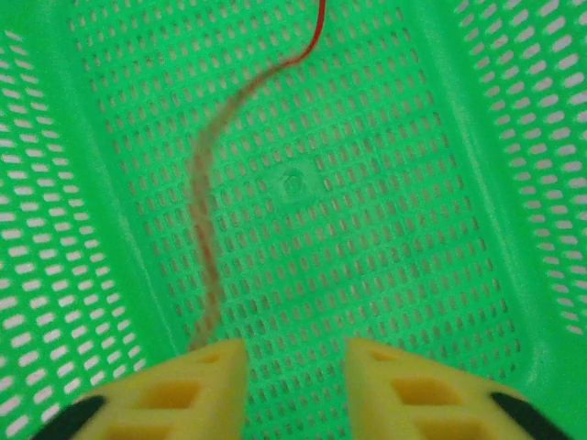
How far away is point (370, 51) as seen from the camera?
187mm

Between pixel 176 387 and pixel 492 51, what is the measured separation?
0.188 metres

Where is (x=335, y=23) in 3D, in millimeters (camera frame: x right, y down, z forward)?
(24, -104, 187)

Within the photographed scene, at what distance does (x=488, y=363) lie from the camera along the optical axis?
0.629 feet

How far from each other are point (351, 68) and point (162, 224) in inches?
5.09

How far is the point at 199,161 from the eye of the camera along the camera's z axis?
0.628 ft

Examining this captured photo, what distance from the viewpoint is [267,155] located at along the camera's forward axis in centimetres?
19.1

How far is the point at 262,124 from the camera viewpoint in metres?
0.190

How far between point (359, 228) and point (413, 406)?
135 mm

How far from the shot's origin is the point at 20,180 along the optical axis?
0.481 feet

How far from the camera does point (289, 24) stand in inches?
7.41

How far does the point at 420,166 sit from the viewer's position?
18.9cm

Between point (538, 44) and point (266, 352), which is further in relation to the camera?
point (266, 352)

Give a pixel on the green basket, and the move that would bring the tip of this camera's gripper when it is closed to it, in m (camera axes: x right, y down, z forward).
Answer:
(54,229), offset (-0.103, -0.031, 0.061)

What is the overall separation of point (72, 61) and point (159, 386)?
185mm

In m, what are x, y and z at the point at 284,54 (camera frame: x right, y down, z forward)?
(-0.002, -0.088, 0.189)

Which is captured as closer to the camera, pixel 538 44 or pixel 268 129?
pixel 538 44

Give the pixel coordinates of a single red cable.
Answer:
(206, 212)
